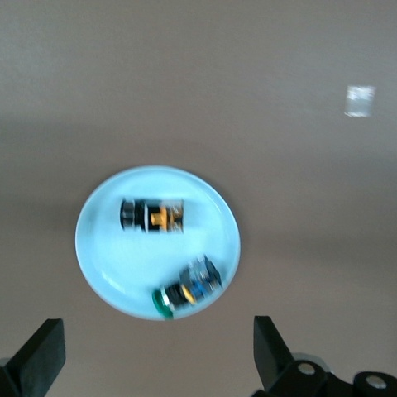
Prompt: Which way, and how far, should the hand shift sideways to be centered on the orange switch @ (x=152, y=216)? Give it in cm.
Response: 2.0 centimetres to the left or so.

Prompt: Which way should the end effector shift to line up with the green-capped switch @ (x=187, y=289), left or right?
Response: Right, no doubt.

Prompt: How far ahead of the fingertips is the orange switch @ (x=152, y=216), measured along the gripper's pointing direction? Give it in cm.
Response: Close to 17.5 centimetres.

Prompt: remaining TCP advance to the green-capped switch @ (x=187, y=289)? Give it in cm.
Response: 19.1 centimetres from the fingertips.

Prompt: Where is the orange switch @ (x=152, y=216) vertically relative to where my hand is pointing, in the wrist camera image? Give it in cm.
Response: Estimate: 3.2 centimetres up.

